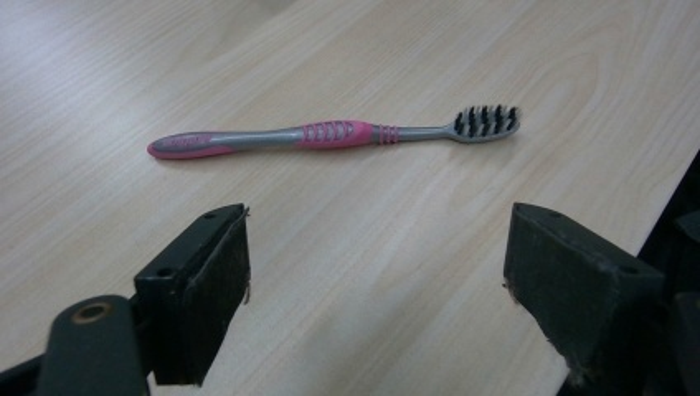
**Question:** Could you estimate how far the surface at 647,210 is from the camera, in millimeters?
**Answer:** The camera is 149 mm from the surface at 647,210.

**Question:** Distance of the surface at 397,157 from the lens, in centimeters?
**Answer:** Its depth is about 17.5 cm.

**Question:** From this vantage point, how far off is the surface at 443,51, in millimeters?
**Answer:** 211 mm.

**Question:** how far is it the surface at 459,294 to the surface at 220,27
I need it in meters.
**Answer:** It's about 0.232 m.

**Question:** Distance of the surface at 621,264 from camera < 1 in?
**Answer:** No.

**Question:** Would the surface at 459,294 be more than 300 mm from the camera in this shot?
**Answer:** No.

